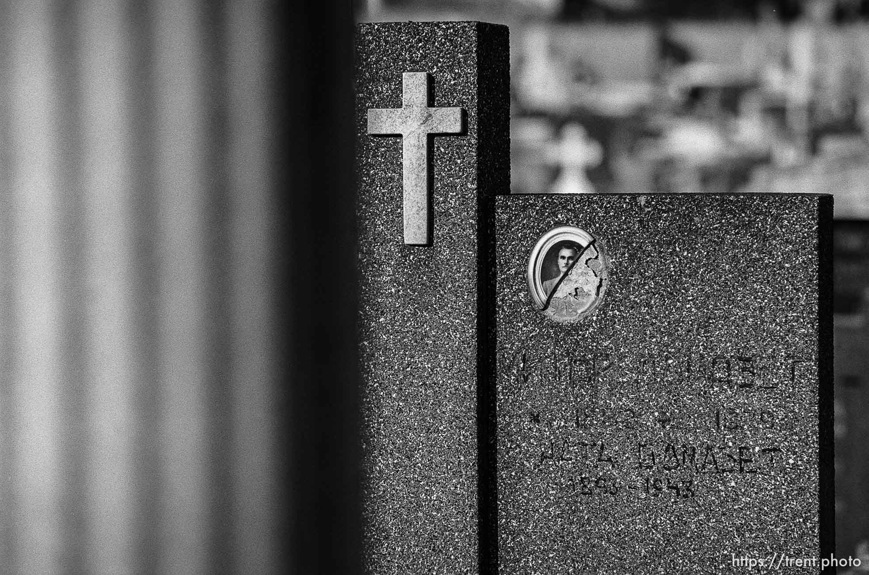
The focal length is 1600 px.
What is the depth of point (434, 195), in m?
1.85
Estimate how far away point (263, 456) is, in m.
0.88
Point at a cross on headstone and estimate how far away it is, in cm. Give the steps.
Position in the image: (415, 147)
Opposite edges: (413, 72), (417, 244)
Size in pixels = √((417 − 413)² + (244 − 72)²) = 172 px
Actual size ≈ 19.9 cm
Distance = focal length × actual size ÷ size in pixels = 1600 × 19.9 ÷ 172 = 185.1 cm
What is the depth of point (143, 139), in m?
0.87
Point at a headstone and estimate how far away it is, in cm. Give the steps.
Position in the image: (425, 283)
Opposite edges: (416, 570), (434, 26)
Size in pixels = √((434 − 416)² + (570 − 26)²) = 544 px
Actual size ≈ 63.3 cm
Distance = focal length × actual size ÷ size in pixels = 1600 × 63.3 ÷ 544 = 186.2 cm
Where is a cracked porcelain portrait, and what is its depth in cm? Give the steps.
Position in the image: (567, 273)
Opposite edges: (564, 321), (570, 225)
Size in pixels = √((570 − 564)² + (321 − 225)²) = 96 px
Actual size ≈ 11.0 cm
Distance = focal length × actual size ÷ size in pixels = 1600 × 11.0 ÷ 96 = 183.3 cm
